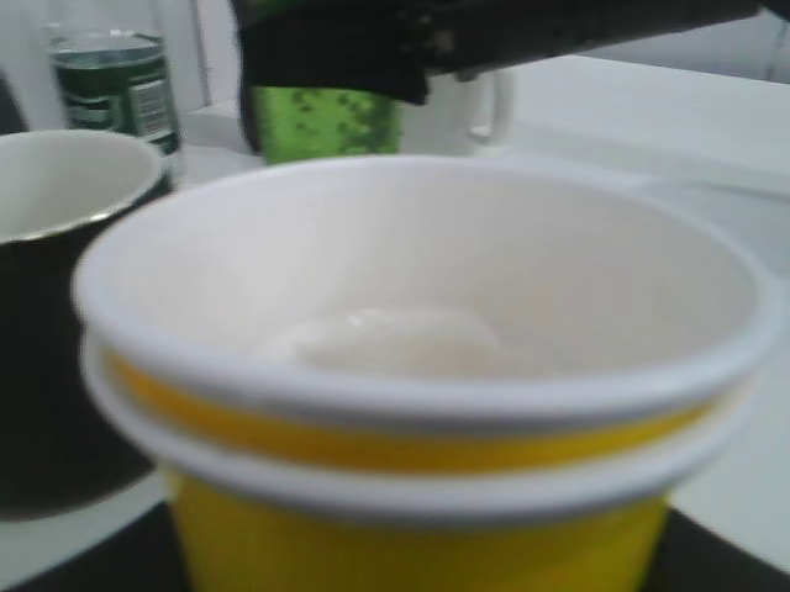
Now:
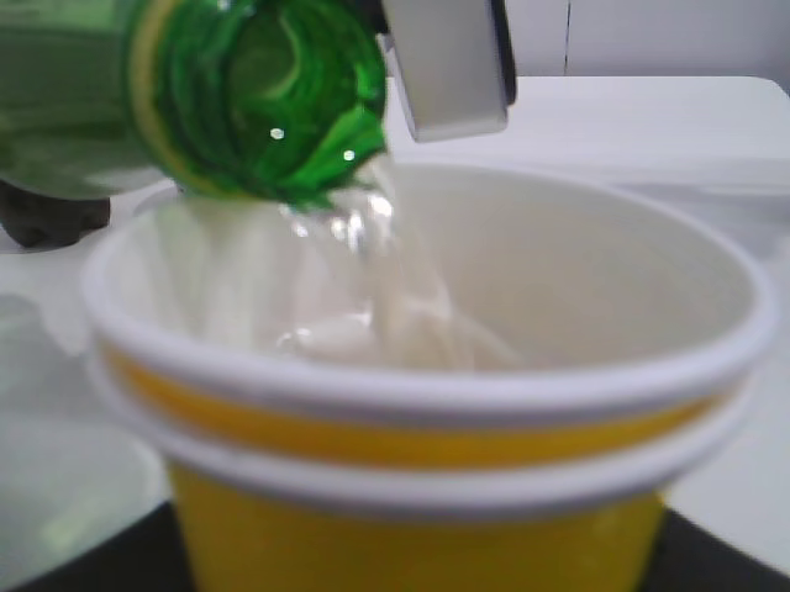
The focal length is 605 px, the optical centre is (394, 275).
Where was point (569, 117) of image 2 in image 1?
[764, 121]
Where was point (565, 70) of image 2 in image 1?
[767, 76]
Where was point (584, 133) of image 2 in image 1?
[777, 139]
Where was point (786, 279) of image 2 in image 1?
out of view
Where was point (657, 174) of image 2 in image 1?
out of view
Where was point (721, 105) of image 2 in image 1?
out of view
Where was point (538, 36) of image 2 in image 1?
[745, 36]
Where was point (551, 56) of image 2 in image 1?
[754, 58]
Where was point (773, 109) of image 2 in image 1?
out of view
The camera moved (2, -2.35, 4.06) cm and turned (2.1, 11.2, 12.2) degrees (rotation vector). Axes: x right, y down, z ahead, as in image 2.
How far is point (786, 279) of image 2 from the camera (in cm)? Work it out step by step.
Match in image 1: out of view, so can't triangulate
Depth ≈ 26.8 cm
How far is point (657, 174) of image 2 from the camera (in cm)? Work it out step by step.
Match in image 1: out of view, so can't triangulate
Depth ≈ 37.6 cm
